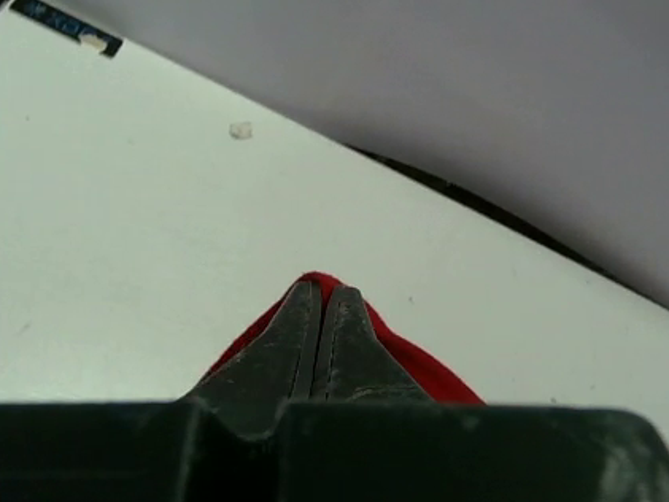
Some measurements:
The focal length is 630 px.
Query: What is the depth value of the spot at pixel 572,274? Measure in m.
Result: 0.837 metres
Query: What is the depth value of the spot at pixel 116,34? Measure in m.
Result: 0.683 metres
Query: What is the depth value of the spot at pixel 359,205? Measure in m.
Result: 0.722 metres
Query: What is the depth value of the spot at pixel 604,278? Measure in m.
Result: 0.863 metres
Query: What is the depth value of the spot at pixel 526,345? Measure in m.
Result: 0.737 metres
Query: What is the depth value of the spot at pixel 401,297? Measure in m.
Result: 0.685 metres
